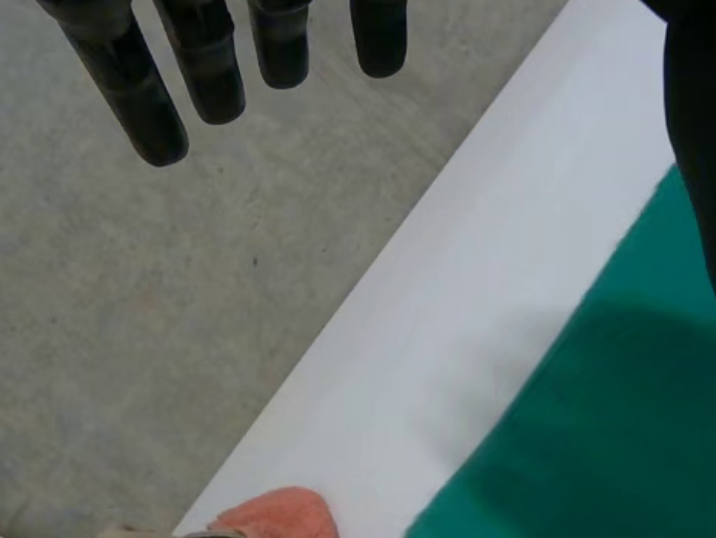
- distance from camera to the point at column 487, row 396: 28.3 centimetres.
- farther from camera (the point at column 8, row 145 vs the point at column 565, row 121): The point at column 8, row 145.
- camera depth of the point at column 632, row 287: 23.8 centimetres.
- the point at column 418, row 37 camera depth: 64.9 centimetres.
- the point at column 430, row 287 depth (from camera): 44.4 centimetres.
